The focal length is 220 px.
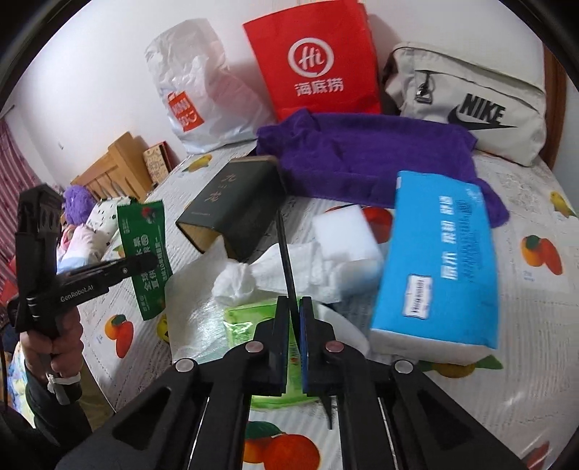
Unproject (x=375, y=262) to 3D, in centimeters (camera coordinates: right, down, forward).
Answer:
(6.0, 1.2, 15.7)

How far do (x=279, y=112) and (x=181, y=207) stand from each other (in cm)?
29.2

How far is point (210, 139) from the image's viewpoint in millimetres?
440

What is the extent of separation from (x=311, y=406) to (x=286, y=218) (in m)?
0.204

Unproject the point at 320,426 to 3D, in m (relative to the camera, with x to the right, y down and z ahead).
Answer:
(0.019, 0.132, 0.123)

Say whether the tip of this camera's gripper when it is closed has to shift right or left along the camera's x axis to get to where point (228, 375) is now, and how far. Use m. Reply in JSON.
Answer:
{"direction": "left", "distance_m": 0.022}

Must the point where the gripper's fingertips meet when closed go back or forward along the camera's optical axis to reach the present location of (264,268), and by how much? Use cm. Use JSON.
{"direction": "forward", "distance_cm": 2.5}

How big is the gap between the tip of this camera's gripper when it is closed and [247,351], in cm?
5.9

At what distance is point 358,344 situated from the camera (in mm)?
134

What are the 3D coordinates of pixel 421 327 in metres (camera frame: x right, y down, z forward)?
(0.070, 0.045, 0.103)

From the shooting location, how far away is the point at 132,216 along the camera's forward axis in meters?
0.176

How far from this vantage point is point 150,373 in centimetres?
17.4

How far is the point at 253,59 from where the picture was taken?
1.349 ft

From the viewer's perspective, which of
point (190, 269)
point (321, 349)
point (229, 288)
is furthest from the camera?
point (190, 269)

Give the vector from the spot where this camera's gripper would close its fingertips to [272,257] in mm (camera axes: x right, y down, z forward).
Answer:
(-17, -28, 29)

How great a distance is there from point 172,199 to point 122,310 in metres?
0.238

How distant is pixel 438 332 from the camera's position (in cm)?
9.8

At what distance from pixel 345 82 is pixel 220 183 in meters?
0.308

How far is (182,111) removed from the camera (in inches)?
14.77

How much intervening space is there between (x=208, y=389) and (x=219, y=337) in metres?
0.091

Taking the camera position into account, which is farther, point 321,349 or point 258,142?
point 258,142

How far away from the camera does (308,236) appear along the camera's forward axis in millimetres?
243

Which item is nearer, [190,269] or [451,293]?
[451,293]

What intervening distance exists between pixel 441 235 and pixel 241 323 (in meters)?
0.146

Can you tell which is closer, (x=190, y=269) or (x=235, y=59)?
(x=190, y=269)

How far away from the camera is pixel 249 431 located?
0.128m

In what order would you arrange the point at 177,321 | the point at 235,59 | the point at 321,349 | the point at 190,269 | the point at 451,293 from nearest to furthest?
1. the point at 321,349
2. the point at 451,293
3. the point at 177,321
4. the point at 190,269
5. the point at 235,59
